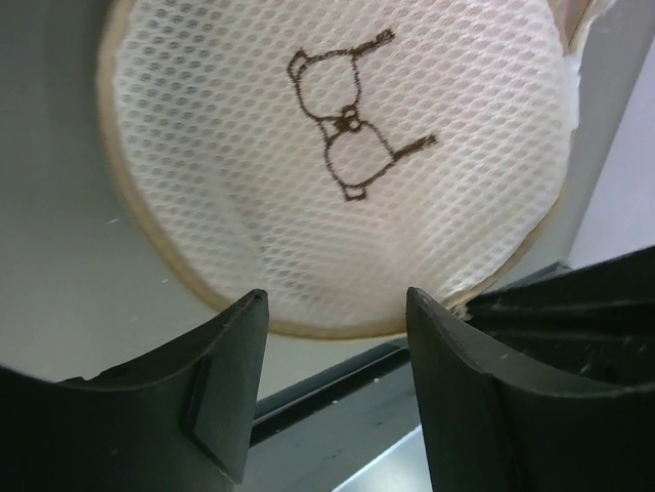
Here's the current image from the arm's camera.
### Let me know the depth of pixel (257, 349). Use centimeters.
13.0 cm.

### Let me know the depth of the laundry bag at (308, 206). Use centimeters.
15.1 cm.

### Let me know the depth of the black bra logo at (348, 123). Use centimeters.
14.6 cm.

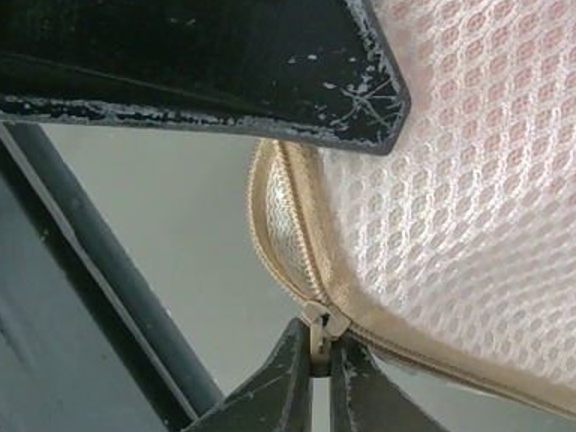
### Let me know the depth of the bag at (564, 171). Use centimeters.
11.0 cm.

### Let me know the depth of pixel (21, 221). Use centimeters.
31.7 cm.

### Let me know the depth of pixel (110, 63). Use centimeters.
8.6 cm.

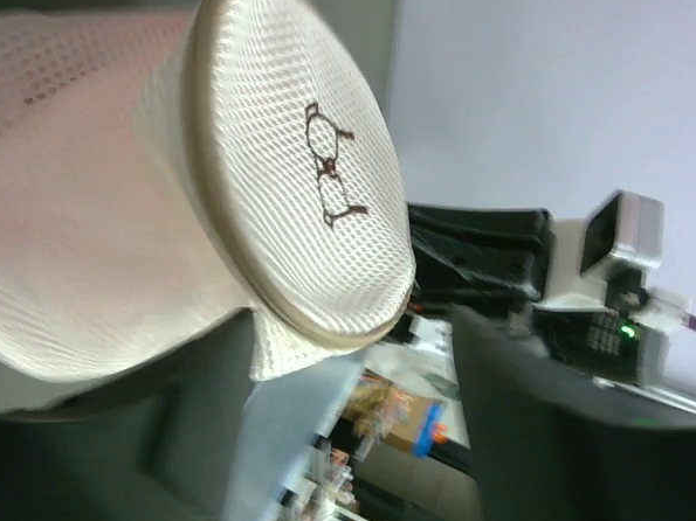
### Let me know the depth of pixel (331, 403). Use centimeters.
102.5 cm.

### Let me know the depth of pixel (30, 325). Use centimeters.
16.9 cm.

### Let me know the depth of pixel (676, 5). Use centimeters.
50.1 cm.

